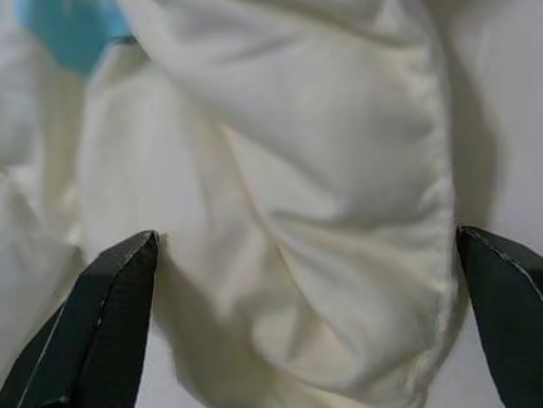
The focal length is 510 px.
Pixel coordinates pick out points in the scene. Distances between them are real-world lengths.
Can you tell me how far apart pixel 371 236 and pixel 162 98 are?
60 mm

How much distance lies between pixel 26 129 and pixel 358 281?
0.334 feet

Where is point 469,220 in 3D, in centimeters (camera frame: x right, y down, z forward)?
(4.1, 0.3, 10.5)

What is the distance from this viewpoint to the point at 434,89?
90mm

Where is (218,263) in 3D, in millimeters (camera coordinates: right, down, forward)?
(-11, 12, 109)

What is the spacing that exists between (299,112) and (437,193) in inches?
1.20

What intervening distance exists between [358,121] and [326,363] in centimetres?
5.3

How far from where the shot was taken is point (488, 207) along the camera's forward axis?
94 millimetres

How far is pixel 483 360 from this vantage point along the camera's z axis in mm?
112

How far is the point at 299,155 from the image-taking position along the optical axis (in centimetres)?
9.4

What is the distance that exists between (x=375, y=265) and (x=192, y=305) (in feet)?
0.127

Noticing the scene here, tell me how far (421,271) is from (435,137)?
0.028m

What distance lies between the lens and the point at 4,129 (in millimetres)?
146

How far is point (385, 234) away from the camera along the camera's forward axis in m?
0.101

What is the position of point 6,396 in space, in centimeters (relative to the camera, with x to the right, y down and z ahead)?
(-3.5, 2.5, 6.8)

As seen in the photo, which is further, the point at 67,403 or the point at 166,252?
the point at 166,252

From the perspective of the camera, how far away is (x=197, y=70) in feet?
0.312

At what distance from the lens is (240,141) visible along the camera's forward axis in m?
0.106

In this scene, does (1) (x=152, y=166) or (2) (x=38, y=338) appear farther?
(1) (x=152, y=166)

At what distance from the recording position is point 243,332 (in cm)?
10.9
